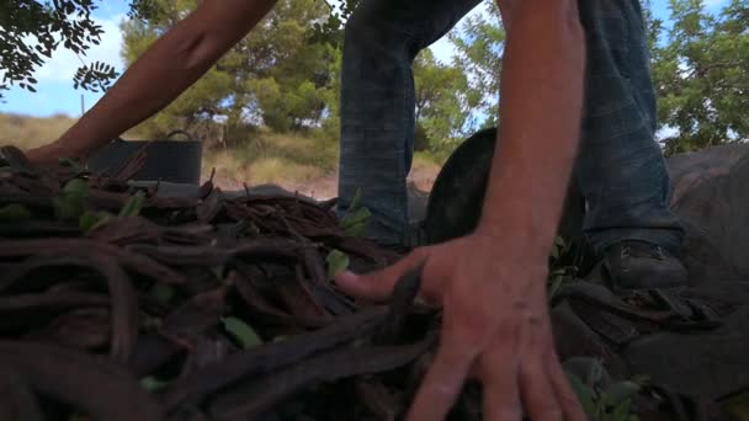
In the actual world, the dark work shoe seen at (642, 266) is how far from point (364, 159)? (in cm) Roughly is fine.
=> Roughly 65 centimetres.
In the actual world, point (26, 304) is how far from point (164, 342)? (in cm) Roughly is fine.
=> Roughly 23 centimetres.
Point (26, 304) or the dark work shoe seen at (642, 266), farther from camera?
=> the dark work shoe seen at (642, 266)
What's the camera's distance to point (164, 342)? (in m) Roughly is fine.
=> 1.69 metres from the camera.
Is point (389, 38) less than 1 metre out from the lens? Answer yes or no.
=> No.
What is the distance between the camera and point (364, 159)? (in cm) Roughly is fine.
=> It's about 233 centimetres away.
